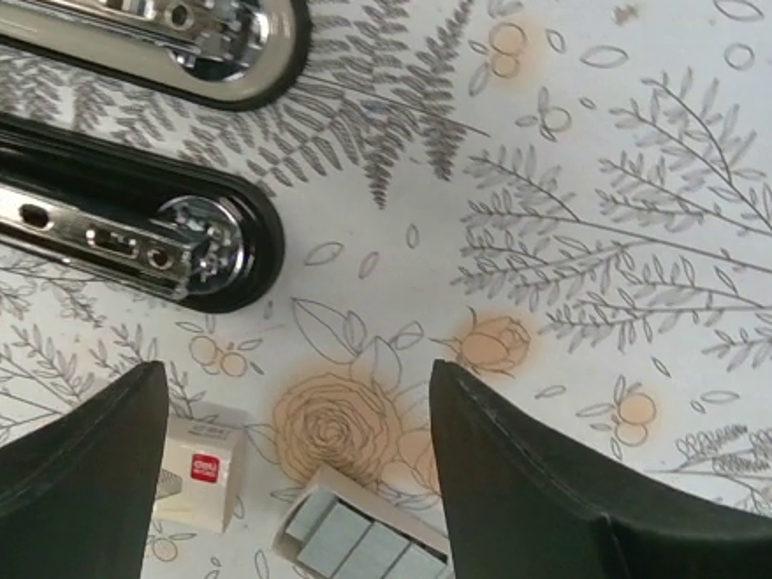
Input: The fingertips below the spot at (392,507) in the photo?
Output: no
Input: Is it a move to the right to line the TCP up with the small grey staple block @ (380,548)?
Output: yes
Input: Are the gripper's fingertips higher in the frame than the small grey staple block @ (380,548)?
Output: yes
